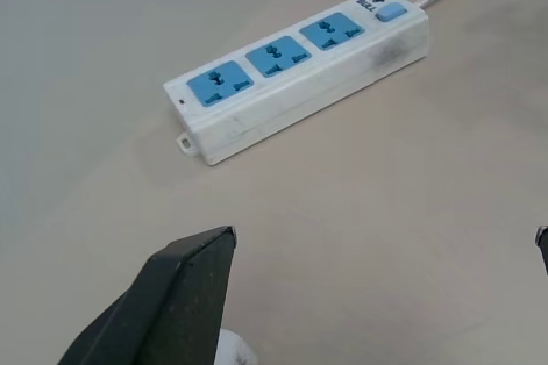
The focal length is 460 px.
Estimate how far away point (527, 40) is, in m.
0.299
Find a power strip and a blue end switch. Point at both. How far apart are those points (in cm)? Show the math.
Power strip: pixel (242, 97), depth: about 26.0 cm
Blue end switch: pixel (227, 79), depth: about 26.9 cm
Offset in the image plane: about 1.7 cm
Depth offset = 26.9 - 26.0 = 0.9 cm
Distance = sqrt(offset in the image plane^2 + depth offset^2) = sqrt(1.7^2 + 0.9^2) = 1.9 cm
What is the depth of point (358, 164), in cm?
25.2
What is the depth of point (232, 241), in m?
0.102
